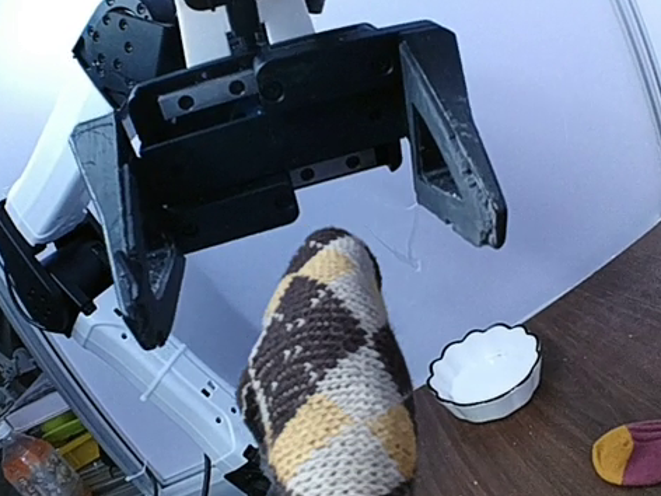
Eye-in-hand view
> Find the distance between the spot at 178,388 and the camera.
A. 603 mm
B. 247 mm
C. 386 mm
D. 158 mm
C.
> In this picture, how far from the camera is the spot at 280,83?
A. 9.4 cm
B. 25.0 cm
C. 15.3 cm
C.
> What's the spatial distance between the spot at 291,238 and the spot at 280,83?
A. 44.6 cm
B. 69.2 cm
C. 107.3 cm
A.
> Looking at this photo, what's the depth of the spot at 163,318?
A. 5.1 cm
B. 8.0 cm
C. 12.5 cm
C.
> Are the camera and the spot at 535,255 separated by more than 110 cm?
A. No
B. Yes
A.
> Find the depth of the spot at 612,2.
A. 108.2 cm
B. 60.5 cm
B.
